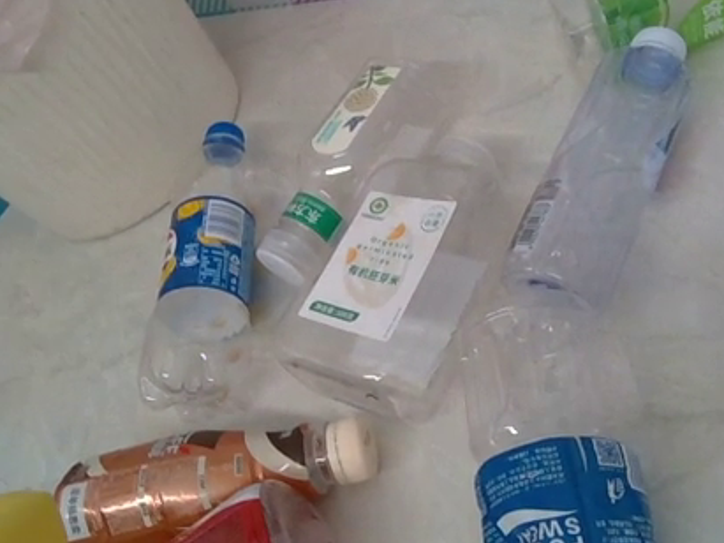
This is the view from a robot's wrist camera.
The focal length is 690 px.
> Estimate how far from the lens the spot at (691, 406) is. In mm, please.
306 mm
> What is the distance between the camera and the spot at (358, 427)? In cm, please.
34.6 cm
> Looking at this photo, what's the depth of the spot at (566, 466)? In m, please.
0.257 m
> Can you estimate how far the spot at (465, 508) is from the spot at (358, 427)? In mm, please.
65 mm
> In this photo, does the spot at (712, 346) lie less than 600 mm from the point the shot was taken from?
yes
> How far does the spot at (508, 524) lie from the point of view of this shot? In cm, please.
26.1 cm
